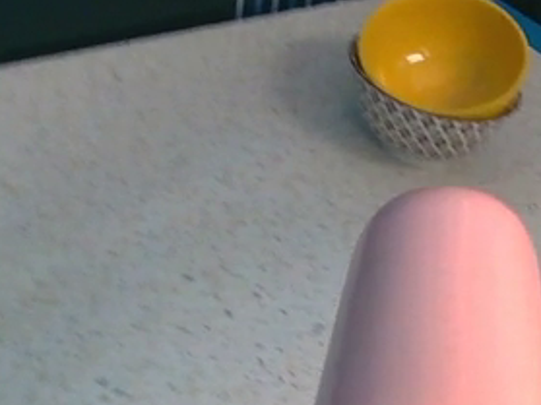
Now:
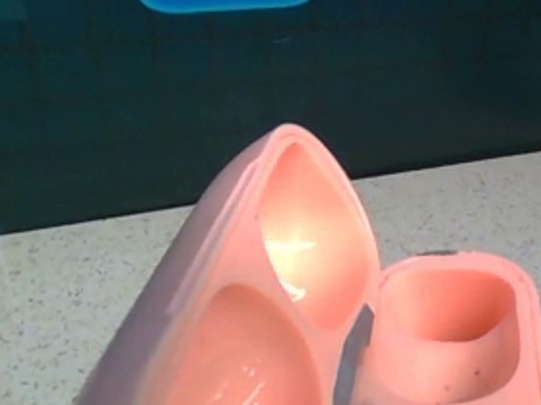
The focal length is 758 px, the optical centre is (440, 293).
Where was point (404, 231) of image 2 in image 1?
[7, 158]
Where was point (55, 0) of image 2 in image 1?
out of view
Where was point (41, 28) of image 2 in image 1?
out of view
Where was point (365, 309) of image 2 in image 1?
out of view
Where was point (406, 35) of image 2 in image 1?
out of view
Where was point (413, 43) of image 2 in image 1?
out of view
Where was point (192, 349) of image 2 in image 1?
out of view
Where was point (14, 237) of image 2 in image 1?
out of view
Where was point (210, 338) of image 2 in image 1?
out of view
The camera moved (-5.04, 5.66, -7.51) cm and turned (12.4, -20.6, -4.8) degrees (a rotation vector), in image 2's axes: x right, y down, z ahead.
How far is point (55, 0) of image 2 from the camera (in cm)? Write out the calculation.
In image 1: out of view, so can't triangulate
Depth by eye: about 45.9 cm
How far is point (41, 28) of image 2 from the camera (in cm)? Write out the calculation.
In image 1: out of view, so can't triangulate
Depth by eye: about 46.4 cm
